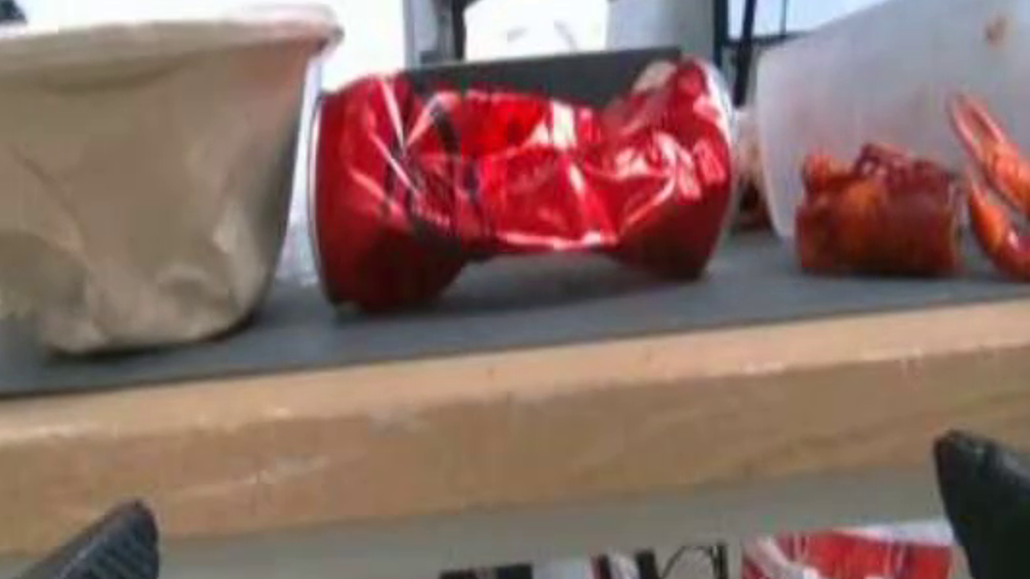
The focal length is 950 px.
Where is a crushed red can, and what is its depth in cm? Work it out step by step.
Position in the image: (438, 181)
Opposite edges: (312, 196), (731, 176)
Span in pixels = sqrt((731 - 312)^2 + (196 - 176)^2) = 419 px
Actual span: about 13.0 cm
Distance = focal length * actual span / span in pixels = 950 * 13.0 / 419 = 29.5 cm
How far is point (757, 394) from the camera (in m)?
0.221
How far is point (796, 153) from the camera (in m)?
0.352
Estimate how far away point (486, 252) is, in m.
0.285
